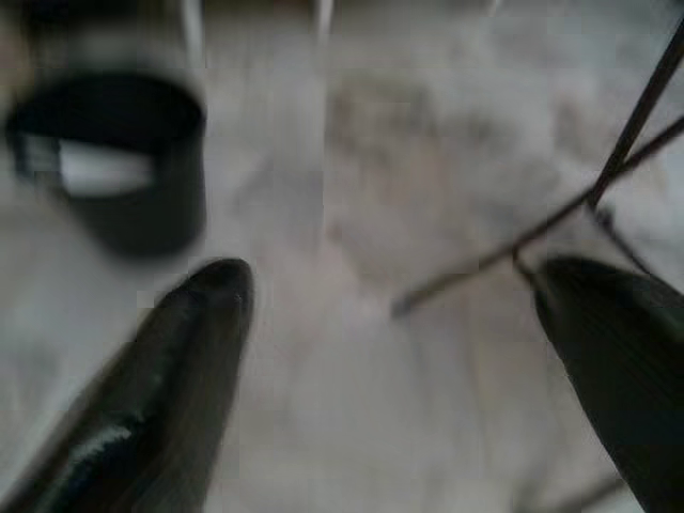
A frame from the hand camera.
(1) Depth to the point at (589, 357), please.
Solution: 8.1 cm
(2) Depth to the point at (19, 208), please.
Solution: 90.2 cm
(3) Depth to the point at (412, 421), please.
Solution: 78.5 cm
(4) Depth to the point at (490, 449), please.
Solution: 77.6 cm
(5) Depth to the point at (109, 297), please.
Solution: 83.8 cm
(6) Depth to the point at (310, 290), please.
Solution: 86.9 cm
